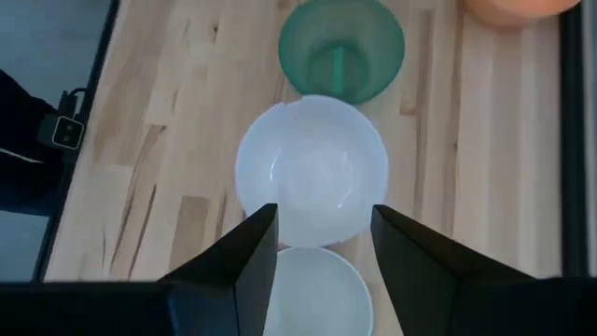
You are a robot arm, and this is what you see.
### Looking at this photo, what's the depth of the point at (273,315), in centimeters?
about 40.8 cm

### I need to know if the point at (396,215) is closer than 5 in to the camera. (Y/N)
Y

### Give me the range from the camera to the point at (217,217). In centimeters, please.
about 44.5 cm

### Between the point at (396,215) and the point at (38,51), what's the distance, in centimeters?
about 177.4 cm

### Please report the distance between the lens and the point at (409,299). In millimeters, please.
about 79 mm

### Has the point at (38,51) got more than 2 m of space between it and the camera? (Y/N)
N

